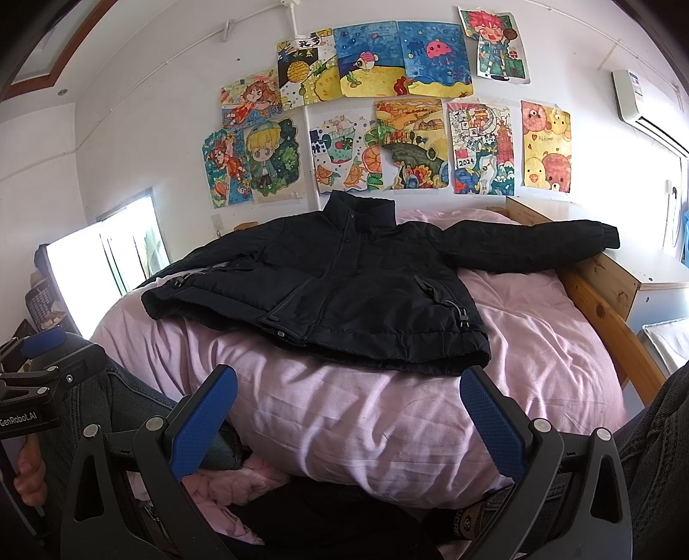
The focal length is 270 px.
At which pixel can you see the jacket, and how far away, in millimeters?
[336,288], 342 millimeters

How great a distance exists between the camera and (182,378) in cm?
31.1

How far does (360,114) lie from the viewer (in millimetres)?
835

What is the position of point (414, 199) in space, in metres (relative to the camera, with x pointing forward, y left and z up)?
(0.993, -0.267, 0.358)

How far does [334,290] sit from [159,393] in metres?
0.292

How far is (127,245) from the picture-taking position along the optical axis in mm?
1367

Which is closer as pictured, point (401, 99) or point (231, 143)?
point (401, 99)

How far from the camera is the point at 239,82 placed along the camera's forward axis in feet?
2.588

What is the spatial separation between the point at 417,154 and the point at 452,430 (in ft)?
3.113

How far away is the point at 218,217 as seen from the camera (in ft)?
3.820

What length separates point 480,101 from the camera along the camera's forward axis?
710 millimetres

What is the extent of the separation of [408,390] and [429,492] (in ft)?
0.424

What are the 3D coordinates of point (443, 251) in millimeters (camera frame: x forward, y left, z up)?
(665, -256, 100)

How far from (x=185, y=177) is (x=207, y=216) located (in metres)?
0.244

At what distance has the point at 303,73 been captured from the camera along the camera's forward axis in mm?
751

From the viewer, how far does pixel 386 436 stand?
0.229 m

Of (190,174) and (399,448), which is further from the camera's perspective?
(190,174)

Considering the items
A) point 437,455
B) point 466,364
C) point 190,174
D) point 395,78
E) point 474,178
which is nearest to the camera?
point 437,455
